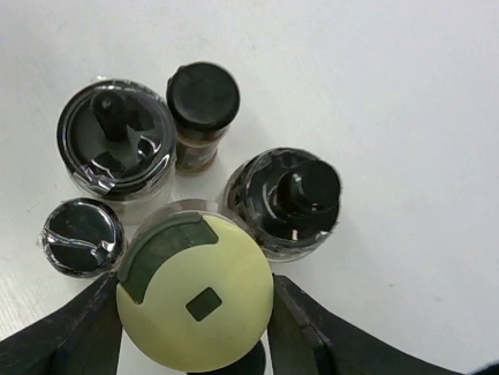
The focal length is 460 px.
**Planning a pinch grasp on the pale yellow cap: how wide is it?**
Around 4.6 cm

